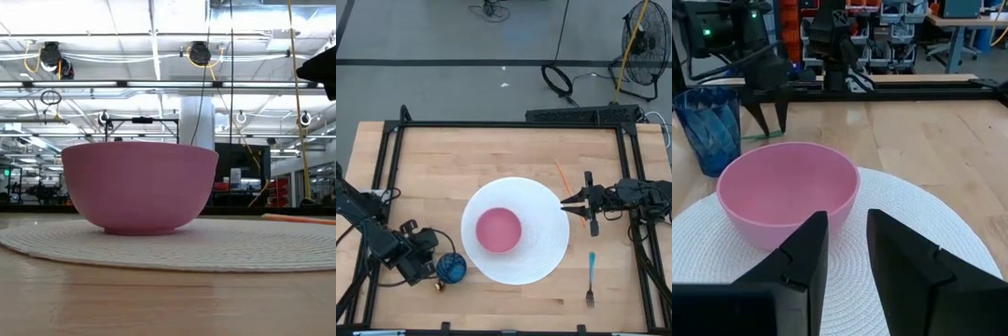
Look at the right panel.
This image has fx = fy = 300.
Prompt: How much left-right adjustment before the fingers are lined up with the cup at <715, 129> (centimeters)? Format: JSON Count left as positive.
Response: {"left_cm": 15.2}

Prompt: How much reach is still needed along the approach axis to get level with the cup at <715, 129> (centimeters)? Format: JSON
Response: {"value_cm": 31.5}

